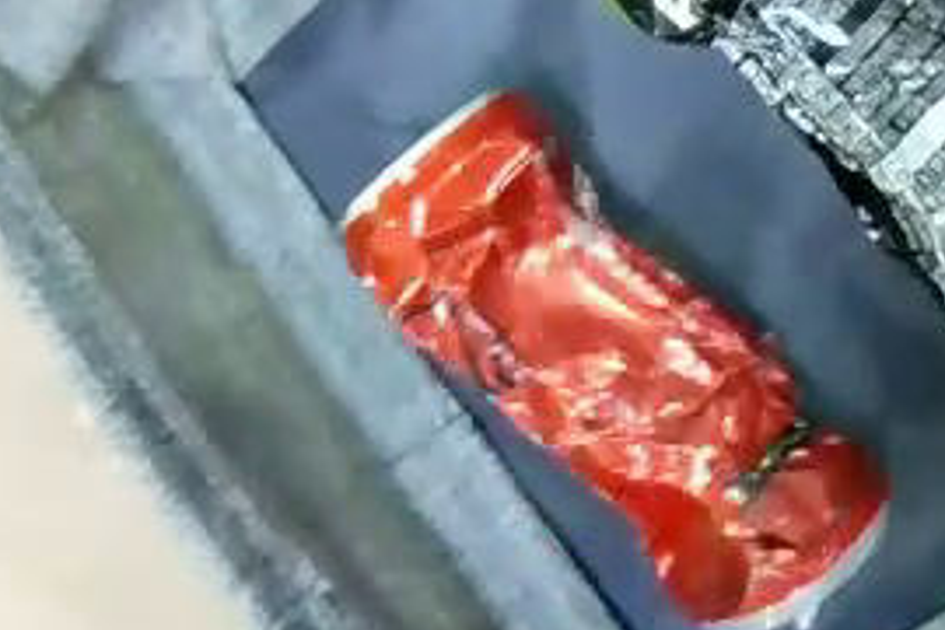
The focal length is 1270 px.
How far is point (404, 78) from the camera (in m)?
0.285
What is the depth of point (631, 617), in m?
0.306
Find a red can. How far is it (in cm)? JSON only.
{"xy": [477, 236], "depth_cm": 24.7}
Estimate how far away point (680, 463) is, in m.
0.255
